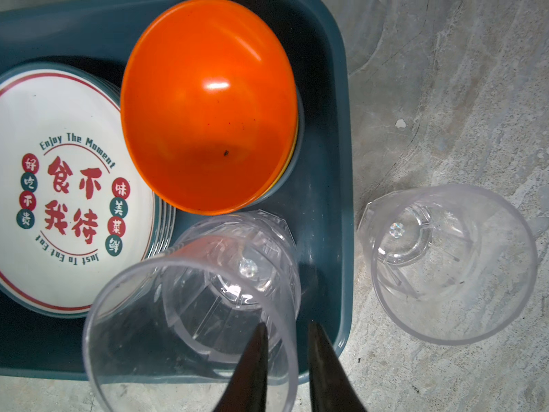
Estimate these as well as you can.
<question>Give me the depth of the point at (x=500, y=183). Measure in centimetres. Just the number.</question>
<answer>18.9</answer>
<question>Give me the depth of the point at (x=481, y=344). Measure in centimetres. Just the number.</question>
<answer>20.6</answer>
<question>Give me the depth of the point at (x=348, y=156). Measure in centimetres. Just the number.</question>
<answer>13.8</answer>
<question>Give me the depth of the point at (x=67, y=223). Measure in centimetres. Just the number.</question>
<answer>22.6</answer>
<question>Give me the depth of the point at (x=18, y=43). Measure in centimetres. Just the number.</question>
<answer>18.5</answer>
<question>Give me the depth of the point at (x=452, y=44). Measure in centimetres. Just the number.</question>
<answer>18.3</answer>
